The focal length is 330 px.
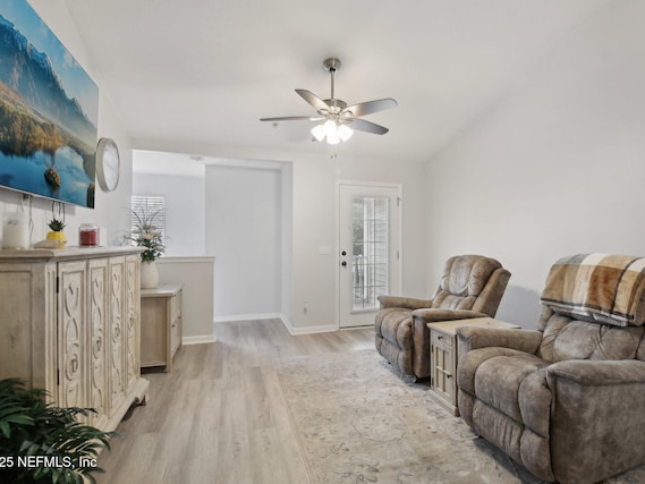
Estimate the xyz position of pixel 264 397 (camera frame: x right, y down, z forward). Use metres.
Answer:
(-0.46, 1.26, 2.67)

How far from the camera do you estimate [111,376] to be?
1.98 metres

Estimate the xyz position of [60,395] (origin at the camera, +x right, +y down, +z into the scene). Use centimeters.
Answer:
(-108, 63, 140)

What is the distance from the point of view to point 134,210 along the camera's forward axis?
19.3 feet

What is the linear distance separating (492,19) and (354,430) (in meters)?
3.32

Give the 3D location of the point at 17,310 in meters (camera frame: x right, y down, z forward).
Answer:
(-1.15, 0.26, 1.28)

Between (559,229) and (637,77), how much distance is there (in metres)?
1.30

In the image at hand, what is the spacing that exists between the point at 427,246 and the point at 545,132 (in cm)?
227

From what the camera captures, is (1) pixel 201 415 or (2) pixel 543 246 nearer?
(1) pixel 201 415

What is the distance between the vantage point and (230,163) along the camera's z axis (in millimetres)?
5156

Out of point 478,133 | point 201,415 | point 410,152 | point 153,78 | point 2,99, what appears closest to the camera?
point 2,99

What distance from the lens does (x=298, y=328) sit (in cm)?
447

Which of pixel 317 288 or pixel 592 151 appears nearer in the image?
pixel 592 151

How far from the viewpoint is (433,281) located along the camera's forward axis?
488 cm

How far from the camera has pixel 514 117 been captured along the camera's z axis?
3466 millimetres

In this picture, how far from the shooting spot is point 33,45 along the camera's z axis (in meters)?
1.80

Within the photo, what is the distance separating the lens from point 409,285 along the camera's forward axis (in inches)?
195

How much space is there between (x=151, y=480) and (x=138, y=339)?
3.62ft

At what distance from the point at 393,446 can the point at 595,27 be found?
3.60 metres

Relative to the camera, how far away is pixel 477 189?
4.03 metres

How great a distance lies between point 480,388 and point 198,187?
567 cm

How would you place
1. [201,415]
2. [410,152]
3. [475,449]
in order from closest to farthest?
[475,449] < [201,415] < [410,152]

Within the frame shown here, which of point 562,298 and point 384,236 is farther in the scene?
point 384,236
